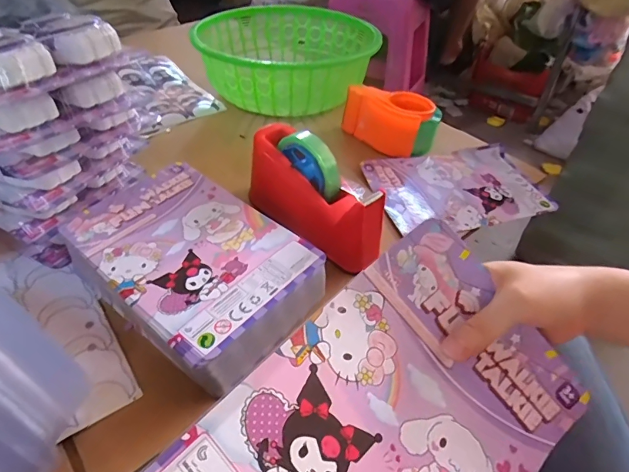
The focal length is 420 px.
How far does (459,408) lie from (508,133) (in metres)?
1.58

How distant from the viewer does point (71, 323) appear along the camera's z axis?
0.44 meters

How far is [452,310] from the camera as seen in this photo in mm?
294

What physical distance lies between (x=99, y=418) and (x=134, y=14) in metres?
1.07

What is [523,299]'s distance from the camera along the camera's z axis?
0.26 metres

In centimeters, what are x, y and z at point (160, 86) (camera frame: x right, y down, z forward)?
(-30.0, -29.2, 83.0)

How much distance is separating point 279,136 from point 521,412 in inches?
15.70

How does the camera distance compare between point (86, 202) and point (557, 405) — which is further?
point (86, 202)

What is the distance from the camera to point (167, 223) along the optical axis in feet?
1.56

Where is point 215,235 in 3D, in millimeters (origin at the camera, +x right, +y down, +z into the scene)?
(-109, 0, 467)

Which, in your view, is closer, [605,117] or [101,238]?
[101,238]

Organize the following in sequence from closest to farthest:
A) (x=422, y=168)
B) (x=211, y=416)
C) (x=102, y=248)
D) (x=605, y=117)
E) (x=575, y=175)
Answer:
(x=211, y=416) < (x=102, y=248) < (x=422, y=168) < (x=605, y=117) < (x=575, y=175)

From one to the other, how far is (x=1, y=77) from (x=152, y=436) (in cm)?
33.6

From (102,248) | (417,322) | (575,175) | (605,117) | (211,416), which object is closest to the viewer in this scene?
(211,416)

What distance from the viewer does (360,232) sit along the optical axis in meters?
0.47

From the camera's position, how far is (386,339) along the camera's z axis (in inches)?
10.81

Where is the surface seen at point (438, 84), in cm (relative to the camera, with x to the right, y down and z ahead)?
(51.2, -62.8, 175.9)

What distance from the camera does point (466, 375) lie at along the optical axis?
0.28 meters

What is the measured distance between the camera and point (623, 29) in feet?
3.89

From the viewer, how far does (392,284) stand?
0.959ft

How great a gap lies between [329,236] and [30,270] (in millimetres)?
342

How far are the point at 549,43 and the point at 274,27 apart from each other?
1279 millimetres
